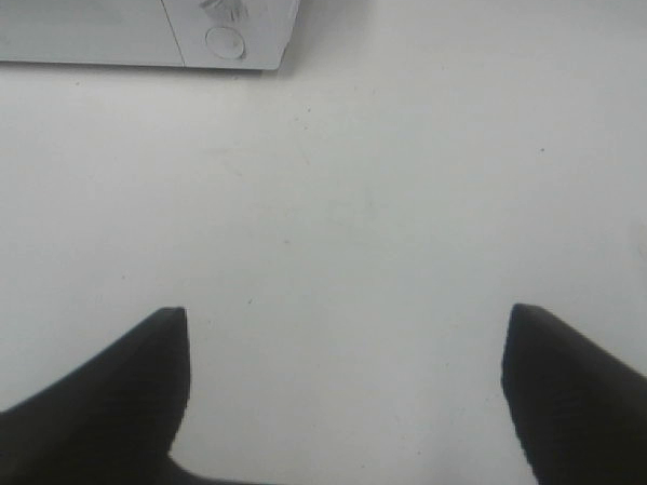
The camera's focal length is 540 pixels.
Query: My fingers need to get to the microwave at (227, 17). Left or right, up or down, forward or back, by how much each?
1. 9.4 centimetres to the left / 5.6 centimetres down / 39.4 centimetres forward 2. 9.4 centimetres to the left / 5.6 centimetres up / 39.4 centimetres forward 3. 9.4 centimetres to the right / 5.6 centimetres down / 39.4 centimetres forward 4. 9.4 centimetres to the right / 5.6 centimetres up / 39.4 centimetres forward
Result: 2.
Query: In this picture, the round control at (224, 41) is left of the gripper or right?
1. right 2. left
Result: 2.
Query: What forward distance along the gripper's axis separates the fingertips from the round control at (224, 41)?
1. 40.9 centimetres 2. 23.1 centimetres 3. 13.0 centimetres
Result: 1.
